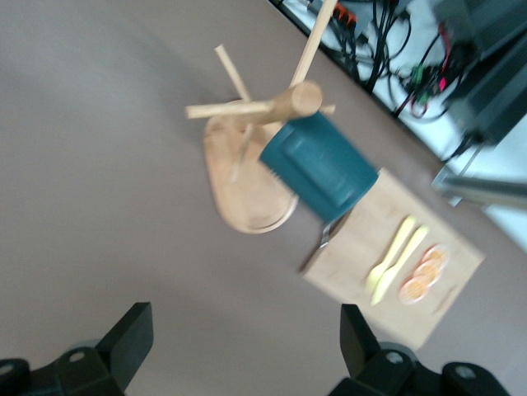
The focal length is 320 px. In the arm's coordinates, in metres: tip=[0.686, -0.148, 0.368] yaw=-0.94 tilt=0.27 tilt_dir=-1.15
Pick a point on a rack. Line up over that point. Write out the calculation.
Rack: at (248, 194)
Where the gripper would land: (200, 209)
Error right in the picture ≈ 0.078 m
Error up in the picture ≈ 0.022 m
Picture right, in the arm's axes = (cos(yaw), sin(yaw)) = (cos(-0.94), sin(-0.94)) = (0.590, -0.808)
Picture up, in the arm's axes = (-sin(yaw), cos(yaw)) = (0.808, 0.590)
Move = error right · picture right + error up · picture up = 0.078 · (0.590, -0.808) + 0.022 · (0.808, 0.590) = (0.064, -0.050) m
New position = tip + move = (0.686, -0.148) + (0.064, -0.050) = (0.750, -0.198) m
Distance to move = √(0.064² + (-0.050)²) = 0.081 m
Lined up before moving (within 0.02 m)? 0.081 ≥ 0.02, so no
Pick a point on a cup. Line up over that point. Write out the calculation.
Cup: at (321, 165)
Where the gripper would land: (200, 209)
Error right in the picture ≈ 0.094 m
Error up in the picture ≈ 0.075 m
Picture right, in the arm's axes = (cos(yaw), sin(yaw)) = (cos(-0.94), sin(-0.94)) = (0.590, -0.808)
Picture up, in the arm's axes = (-sin(yaw), cos(yaw)) = (0.808, 0.590)
Move = error right · picture right + error up · picture up = 0.094 · (0.590, -0.808) + 0.075 · (0.808, 0.590) = (0.116, -0.032) m
New position = tip + move = (0.686, -0.148) + (0.116, -0.032) = (0.802, -0.180) m
Distance to move = √(0.116² + (-0.032)²) = 0.120 m
Lined up before moving (within 0.02 m)? 0.120 ≥ 0.02, so no
